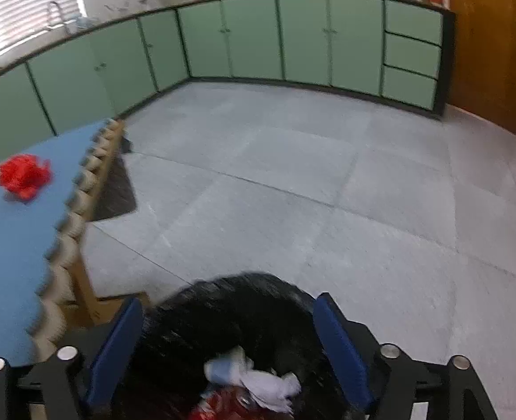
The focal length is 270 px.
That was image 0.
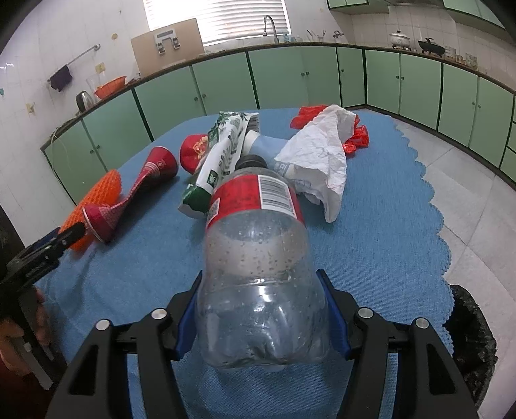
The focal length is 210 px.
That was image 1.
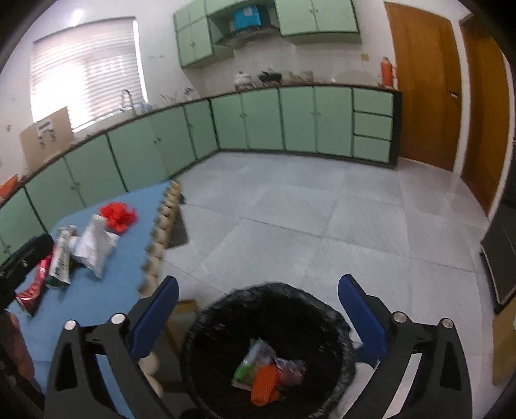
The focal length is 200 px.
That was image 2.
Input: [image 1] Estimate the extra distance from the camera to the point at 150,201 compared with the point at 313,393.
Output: Approx. 173 millimeters
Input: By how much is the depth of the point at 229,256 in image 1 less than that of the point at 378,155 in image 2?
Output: 1472 millimeters
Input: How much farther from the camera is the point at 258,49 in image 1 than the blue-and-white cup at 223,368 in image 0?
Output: 789 millimeters
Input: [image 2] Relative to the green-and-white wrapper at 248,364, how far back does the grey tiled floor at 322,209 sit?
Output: Approx. 752 millimeters
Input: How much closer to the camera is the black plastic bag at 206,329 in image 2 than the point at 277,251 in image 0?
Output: 437 millimeters
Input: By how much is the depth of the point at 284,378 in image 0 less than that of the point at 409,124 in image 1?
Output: 1112 millimeters
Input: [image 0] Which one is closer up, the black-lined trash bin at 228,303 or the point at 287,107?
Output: The black-lined trash bin at 228,303
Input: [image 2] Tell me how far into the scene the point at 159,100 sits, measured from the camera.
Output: Approx. 1979 millimeters
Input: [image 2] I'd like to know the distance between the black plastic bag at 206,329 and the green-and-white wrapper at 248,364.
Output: Approx. 170 millimeters
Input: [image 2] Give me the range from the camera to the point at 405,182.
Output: Approx. 1361 millimeters
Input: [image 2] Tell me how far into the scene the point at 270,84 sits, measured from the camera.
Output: Approx. 1872 millimeters
